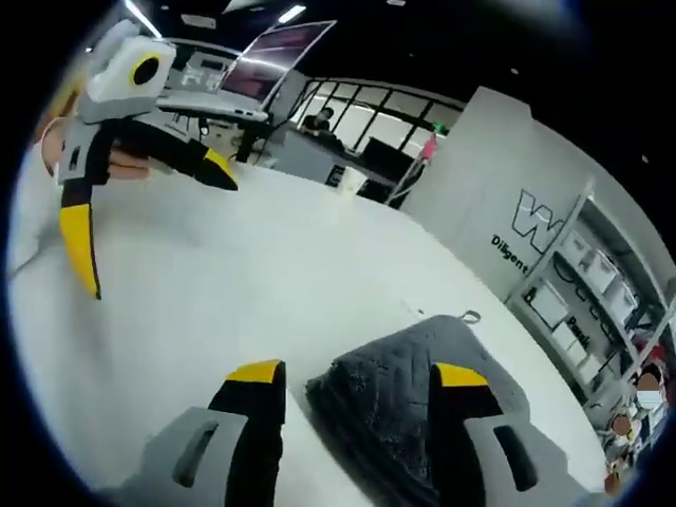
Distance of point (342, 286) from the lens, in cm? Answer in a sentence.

In this image, the depth of point (342, 286) is roughly 27.6 cm.

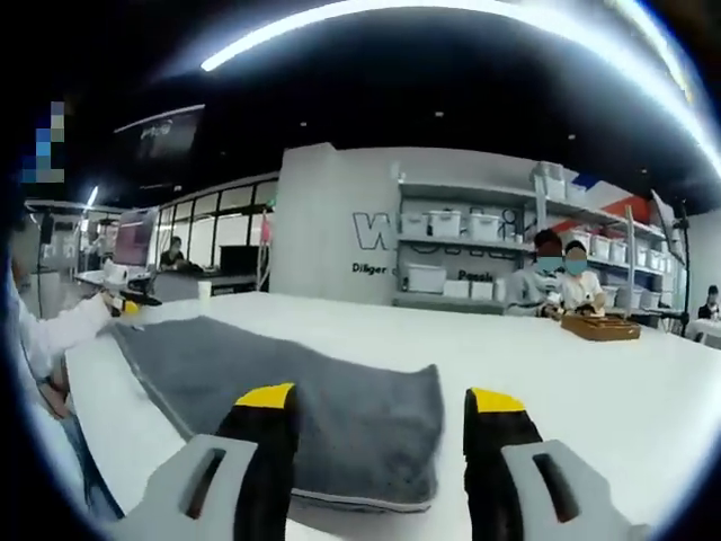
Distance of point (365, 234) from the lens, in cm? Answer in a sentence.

In this image, the depth of point (365, 234) is roughly 291.5 cm.

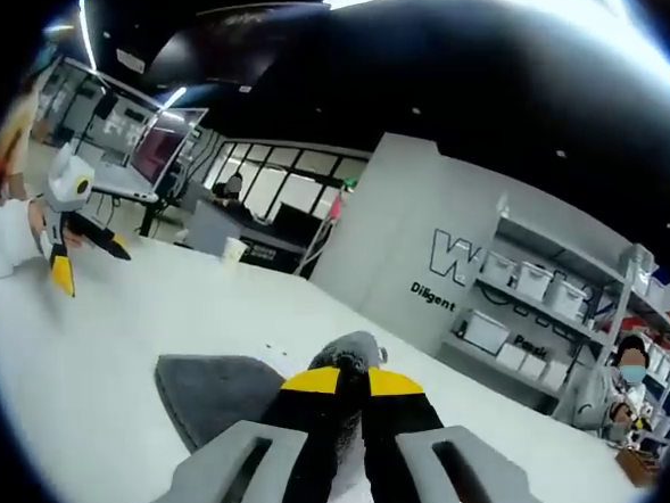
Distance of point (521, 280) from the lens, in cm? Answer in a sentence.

In this image, the depth of point (521, 280) is roughly 144.5 cm.

